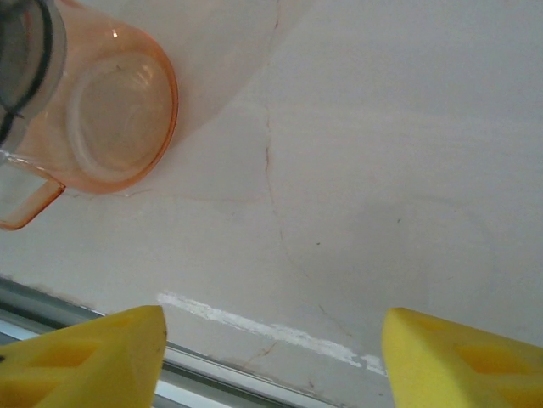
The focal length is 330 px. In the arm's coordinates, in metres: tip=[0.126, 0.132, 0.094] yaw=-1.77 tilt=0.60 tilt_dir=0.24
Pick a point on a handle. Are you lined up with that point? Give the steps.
Handle: pixel (29, 189)
Going straight down, the gripper lands at: (318, 279)
Gap right in the image ≈ -0.207 m
Gap up in the image ≈ 0.053 m
Image right, in the arm's axes = (cos(yaw), sin(yaw)) = (cos(-1.77), sin(-1.77)) = (-0.198, -0.980)
Image up, in the arm's axes = (-sin(yaw), cos(yaw)) = (0.980, -0.198)
Move = gap right * image right + gap up * image up = -0.207 * (-0.198, -0.980) + 0.053 * (0.980, -0.198) = (0.093, 0.192) m
Target = tip + move = (0.126, 0.132) + (0.093, 0.192) = (0.219, 0.324) m
Length of the move = sqrt(0.093^2 + 0.192^2) = 0.213 m
Lined up (within 0.02 m)? 0.213 >= 0.02, so no
